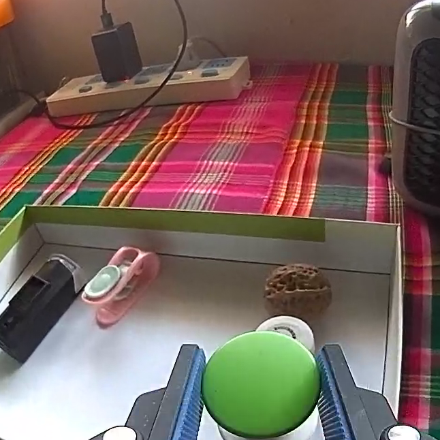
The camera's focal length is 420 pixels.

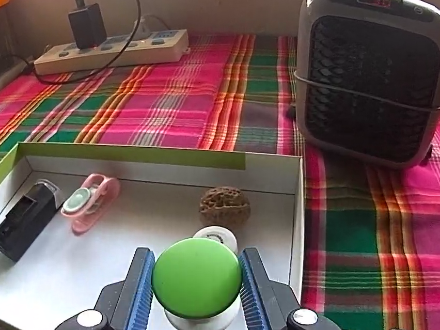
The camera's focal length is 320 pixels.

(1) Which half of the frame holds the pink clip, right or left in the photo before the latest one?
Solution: left
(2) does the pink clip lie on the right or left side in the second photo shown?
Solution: left
